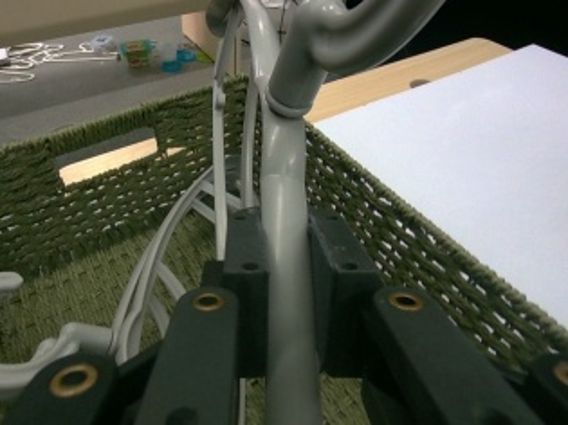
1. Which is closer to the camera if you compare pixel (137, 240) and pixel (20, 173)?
Pixel (20, 173)
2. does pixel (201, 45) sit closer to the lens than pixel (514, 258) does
No
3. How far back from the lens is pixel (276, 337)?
0.088m
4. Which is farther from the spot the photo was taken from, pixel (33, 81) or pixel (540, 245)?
Pixel (33, 81)
